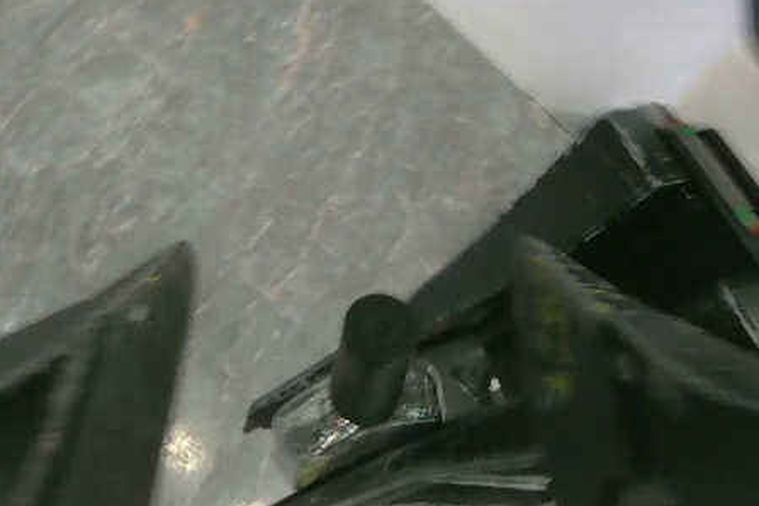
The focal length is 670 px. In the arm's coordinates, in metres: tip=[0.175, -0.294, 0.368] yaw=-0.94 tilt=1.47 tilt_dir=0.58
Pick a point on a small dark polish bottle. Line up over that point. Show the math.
Small dark polish bottle: pixel (348, 440)
Going straight down, the gripper lands at: (136, 486)
Offset right in the picture ≈ 0.009 m
Offset up in the picture ≈ -0.034 m (measured parallel to the ground, though from here the point appears above the landing spot)
Picture right, in the arm's axes = (cos(yaw), sin(yaw)) = (cos(-0.94), sin(-0.94)) = (0.590, -0.808)
Picture up, in the arm's axes = (-sin(yaw), cos(yaw)) = (0.808, 0.590)
Move = offset right × picture right + offset up × picture up = 0.009 × (0.590, -0.808) + (-0.034) × (0.808, 0.590) = (-0.022, -0.027) m
Goal = tip + move = (0.175, -0.294) + (-0.022, -0.027) = (0.153, -0.321) m
Distance to move = √((-0.022)² + (-0.027)²) = 0.035 m
Lined up before the move (within 0.02 m)? 0.035 ≥ 0.02, so no
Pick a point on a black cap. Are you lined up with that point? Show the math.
Black cap: pixel (376, 345)
Going straight down, the gripper lands at: (136, 486)
Offset right in the picture ≈ -0.001 m
Offset up in the picture ≈ -0.024 m (measured parallel to the ground, though from here the point appears above the landing spot)
Picture right, in the arm's axes = (cos(yaw), sin(yaw)) = (cos(-0.94), sin(-0.94)) = (0.590, -0.808)
Picture up, in the arm's axes = (-sin(yaw), cos(yaw)) = (0.808, 0.590)
Move = offset right × picture right + offset up × picture up = -0.001 × (0.590, -0.808) + (-0.024) × (0.808, 0.590) = (-0.020, -0.013) m
Goal = tip + move = (0.175, -0.294) + (-0.020, -0.013) = (0.155, -0.307) m
Distance to move = √((-0.020)² + (-0.013)²) = 0.024 m
Lined up (within 0.02 m)? 0.024 ≥ 0.02, so no
